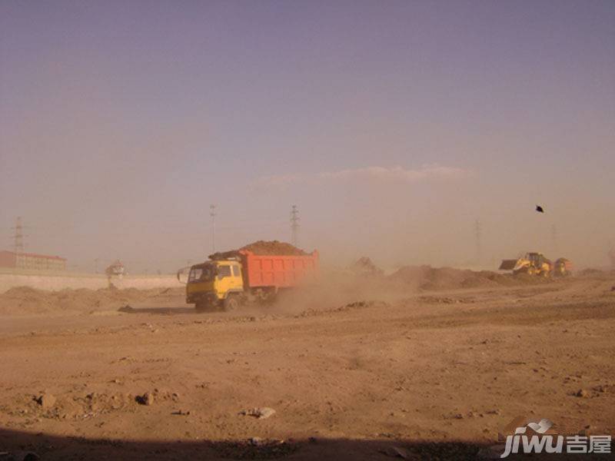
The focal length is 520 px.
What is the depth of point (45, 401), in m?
7.609
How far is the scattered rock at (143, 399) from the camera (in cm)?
782.0
